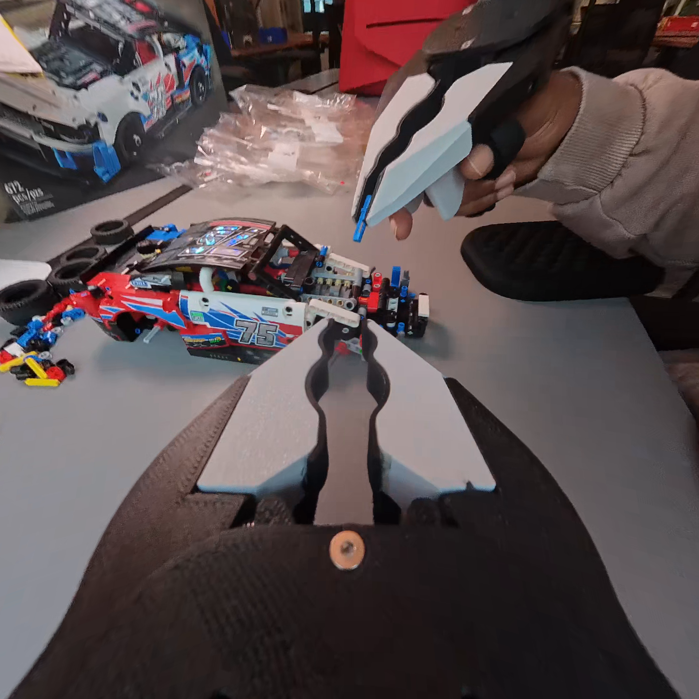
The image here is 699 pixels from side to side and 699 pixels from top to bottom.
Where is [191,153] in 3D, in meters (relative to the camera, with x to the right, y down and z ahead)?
(-0.286, -0.355, 0.531)

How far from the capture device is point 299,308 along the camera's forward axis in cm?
20.6

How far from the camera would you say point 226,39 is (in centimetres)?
220.4

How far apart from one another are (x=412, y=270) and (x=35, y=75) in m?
0.472

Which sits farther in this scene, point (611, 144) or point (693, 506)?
point (611, 144)

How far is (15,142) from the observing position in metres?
0.363

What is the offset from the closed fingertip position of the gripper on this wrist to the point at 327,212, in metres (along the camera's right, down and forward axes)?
(-0.031, -0.181, 0.265)

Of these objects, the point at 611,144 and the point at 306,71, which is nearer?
the point at 611,144

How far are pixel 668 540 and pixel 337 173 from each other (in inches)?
20.68

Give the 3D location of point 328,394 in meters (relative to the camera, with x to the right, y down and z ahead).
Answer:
(-0.015, 0.033, 0.213)

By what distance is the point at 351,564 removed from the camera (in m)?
0.053

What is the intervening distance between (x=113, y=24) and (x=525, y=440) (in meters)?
0.677

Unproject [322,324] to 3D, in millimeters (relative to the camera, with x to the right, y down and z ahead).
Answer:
(-12, -11, 125)

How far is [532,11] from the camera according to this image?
0.488 feet

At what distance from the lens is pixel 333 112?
0.482m

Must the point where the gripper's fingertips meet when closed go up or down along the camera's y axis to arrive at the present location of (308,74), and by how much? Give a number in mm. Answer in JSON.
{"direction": "up", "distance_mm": 2915}

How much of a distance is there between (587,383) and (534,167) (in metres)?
0.165

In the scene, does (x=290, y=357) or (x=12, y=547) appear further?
(x=12, y=547)

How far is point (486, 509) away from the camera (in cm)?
6.0

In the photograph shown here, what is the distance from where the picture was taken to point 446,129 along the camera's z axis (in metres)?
0.143

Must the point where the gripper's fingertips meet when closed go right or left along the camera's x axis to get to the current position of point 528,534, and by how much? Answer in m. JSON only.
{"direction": "right", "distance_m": 0.034}

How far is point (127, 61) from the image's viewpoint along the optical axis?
41.4 cm

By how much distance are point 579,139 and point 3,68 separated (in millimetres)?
535

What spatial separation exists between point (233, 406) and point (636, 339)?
32.0 centimetres

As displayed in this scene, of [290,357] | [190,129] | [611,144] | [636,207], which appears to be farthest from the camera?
[190,129]

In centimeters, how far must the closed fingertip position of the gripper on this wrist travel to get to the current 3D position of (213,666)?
12.8

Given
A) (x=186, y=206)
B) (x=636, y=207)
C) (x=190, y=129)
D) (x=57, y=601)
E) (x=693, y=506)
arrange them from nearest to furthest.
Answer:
(x=57, y=601), (x=693, y=506), (x=636, y=207), (x=186, y=206), (x=190, y=129)
